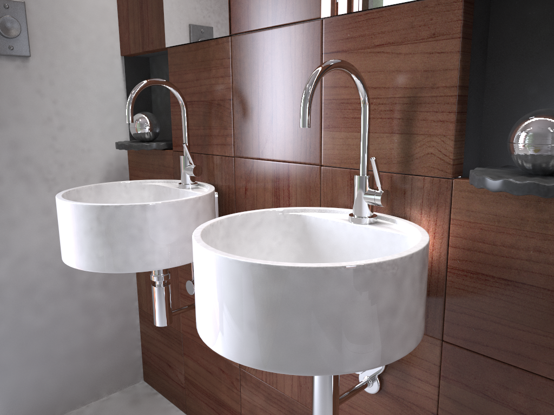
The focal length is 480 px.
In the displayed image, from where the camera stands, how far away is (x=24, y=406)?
1.64 meters

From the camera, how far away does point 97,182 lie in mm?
1708

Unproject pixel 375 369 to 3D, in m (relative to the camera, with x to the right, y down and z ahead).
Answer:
(0.22, 0.35, 1.05)

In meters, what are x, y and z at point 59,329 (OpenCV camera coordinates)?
(-0.76, 0.43, 1.69)

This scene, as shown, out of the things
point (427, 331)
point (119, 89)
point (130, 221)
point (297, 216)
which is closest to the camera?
point (427, 331)

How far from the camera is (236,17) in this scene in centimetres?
123

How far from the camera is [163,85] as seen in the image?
4.30 ft

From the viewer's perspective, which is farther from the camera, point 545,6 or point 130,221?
point 130,221

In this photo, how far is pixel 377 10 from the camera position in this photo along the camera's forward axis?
0.93m

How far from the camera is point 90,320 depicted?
1.76 meters

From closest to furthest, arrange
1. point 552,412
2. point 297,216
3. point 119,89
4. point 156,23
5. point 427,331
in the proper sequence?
point 552,412 → point 427,331 → point 297,216 → point 156,23 → point 119,89

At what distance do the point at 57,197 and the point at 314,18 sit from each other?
0.76m

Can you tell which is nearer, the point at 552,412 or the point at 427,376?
the point at 552,412

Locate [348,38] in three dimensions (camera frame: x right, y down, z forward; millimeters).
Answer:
(147, -351, 992)

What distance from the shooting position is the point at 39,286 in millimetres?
1620

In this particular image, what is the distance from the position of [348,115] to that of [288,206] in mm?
287

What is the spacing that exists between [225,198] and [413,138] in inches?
24.5

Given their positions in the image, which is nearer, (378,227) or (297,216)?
(378,227)

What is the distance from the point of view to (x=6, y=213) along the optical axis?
152 centimetres

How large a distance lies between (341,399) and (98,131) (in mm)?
1225

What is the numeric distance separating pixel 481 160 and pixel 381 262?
1.32 feet

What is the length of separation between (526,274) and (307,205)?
1.64ft

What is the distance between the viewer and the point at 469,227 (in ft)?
2.82
